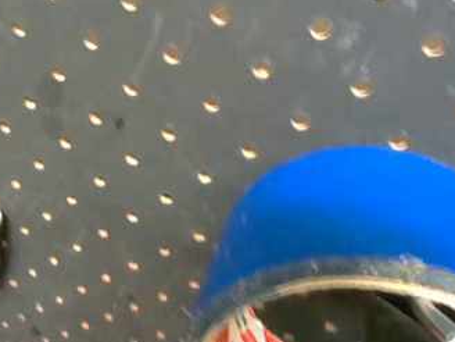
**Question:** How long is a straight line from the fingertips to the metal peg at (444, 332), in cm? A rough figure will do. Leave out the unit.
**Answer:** 5

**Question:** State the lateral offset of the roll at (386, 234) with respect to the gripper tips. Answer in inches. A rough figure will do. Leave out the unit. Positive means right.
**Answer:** 2

